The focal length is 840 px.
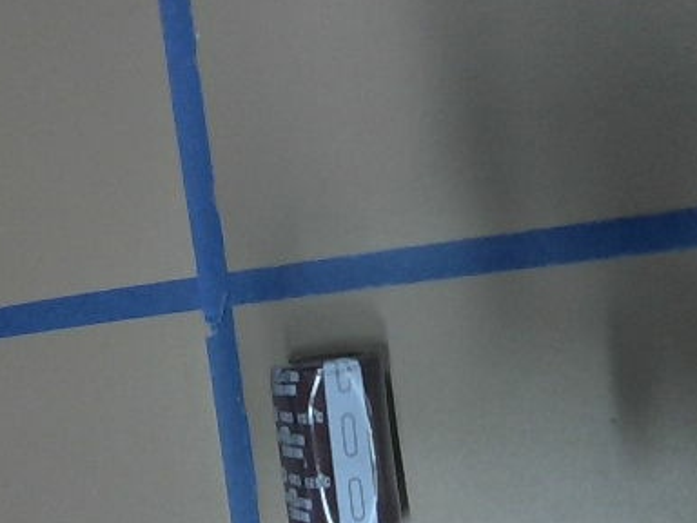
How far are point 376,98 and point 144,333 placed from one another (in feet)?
0.319

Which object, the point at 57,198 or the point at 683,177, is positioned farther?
the point at 57,198

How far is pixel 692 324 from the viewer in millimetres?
211

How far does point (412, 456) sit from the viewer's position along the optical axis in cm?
23.0

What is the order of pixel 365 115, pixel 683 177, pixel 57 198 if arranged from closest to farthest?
pixel 683 177, pixel 365 115, pixel 57 198

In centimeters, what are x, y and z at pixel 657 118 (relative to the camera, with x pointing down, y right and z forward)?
(-3.5, 7.7, 21.3)

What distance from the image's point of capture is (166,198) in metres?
0.249

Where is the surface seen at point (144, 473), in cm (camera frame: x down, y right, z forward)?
(6.5, -6.2, 25.2)

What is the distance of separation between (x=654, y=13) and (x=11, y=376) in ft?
0.700

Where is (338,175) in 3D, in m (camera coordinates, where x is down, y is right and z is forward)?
(-0.024, -0.003, 0.235)

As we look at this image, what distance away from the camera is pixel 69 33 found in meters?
0.257

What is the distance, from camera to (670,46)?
0.212m

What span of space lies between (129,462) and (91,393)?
0.080 feet

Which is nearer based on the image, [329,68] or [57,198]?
[329,68]

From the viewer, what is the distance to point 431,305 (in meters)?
0.228

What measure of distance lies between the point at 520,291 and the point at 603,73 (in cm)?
5.9

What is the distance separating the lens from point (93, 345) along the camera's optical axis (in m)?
0.256

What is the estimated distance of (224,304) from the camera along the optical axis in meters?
0.245

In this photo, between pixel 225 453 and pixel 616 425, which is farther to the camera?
pixel 225 453

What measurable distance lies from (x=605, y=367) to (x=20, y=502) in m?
0.185

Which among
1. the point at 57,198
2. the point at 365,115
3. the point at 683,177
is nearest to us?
the point at 683,177

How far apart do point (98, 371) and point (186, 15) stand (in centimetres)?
10.9

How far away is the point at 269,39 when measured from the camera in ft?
0.788
